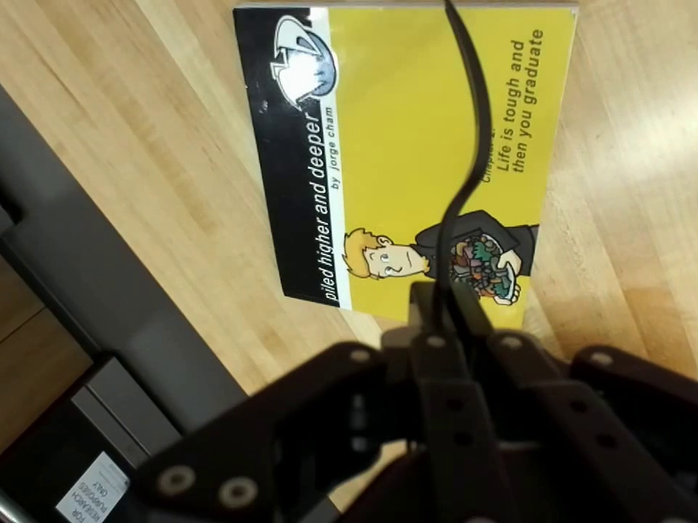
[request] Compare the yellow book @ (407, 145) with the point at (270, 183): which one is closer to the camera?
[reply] Looking at the yellow book @ (407, 145) and the point at (270, 183), the camera sits closer to the yellow book @ (407, 145).
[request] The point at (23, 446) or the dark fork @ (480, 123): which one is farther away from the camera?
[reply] Between the dark fork @ (480, 123) and the point at (23, 446), the one that lies farther from the camera is the point at (23, 446).
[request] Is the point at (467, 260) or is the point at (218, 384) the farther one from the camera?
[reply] Of the point at (467, 260) and the point at (218, 384), the one with the larger depth is the point at (218, 384).
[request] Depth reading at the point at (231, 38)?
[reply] The distance between the lens and the point at (231, 38) is 34.4 cm.
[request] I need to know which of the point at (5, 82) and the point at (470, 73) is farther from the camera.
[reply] Comparing the point at (5, 82) with the point at (470, 73), the object at greater depth is the point at (5, 82).
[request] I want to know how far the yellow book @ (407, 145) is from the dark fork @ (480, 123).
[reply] The segment joining the yellow book @ (407, 145) and the dark fork @ (480, 123) has a length of 4.6 cm.
